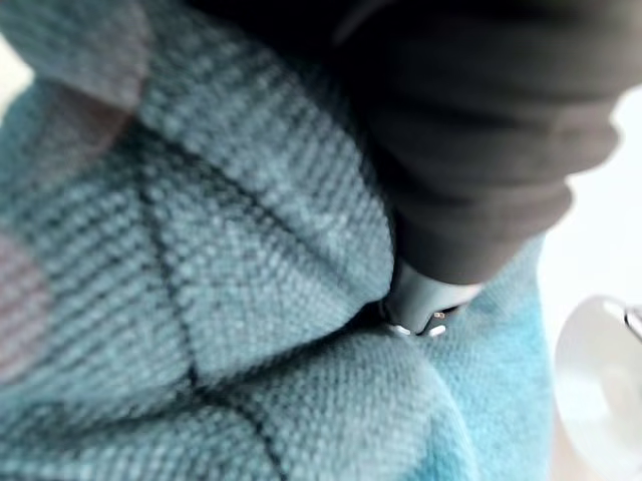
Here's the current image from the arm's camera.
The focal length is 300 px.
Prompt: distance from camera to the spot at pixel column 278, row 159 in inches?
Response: 2.4

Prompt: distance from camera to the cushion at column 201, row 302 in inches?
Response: 2.2

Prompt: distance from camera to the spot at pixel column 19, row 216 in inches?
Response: 1.9

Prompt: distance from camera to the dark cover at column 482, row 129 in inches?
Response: 2.2

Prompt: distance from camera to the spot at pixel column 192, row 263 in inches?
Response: 2.1

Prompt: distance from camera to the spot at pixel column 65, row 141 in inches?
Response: 2.0

